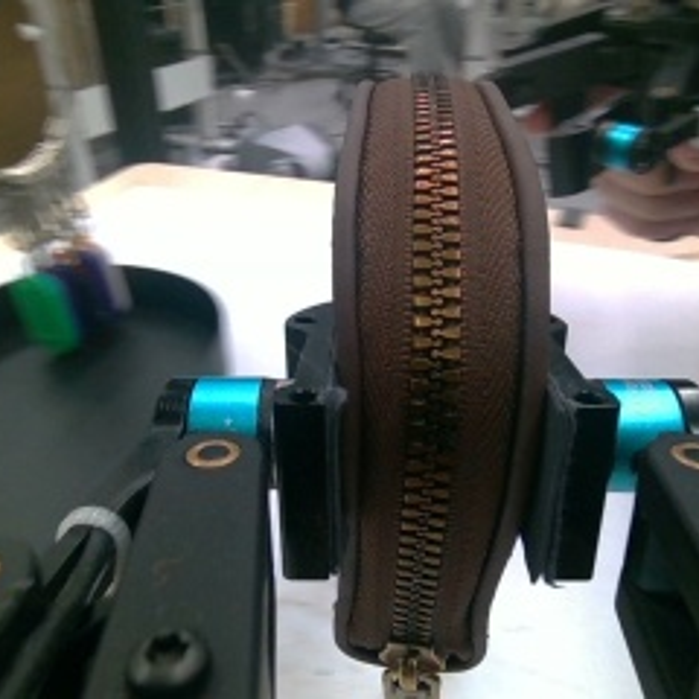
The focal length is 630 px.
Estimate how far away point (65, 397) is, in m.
0.32
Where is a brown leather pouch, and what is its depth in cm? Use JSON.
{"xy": [438, 196], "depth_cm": 8.4}
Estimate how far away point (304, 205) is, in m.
0.54
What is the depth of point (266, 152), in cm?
197.8
